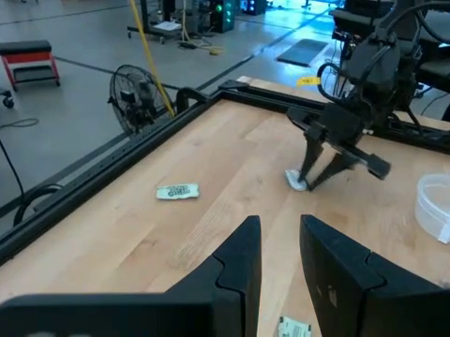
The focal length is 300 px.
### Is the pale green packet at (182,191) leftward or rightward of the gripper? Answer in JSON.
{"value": "left"}

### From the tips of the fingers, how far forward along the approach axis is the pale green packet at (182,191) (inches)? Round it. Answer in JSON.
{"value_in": 13}

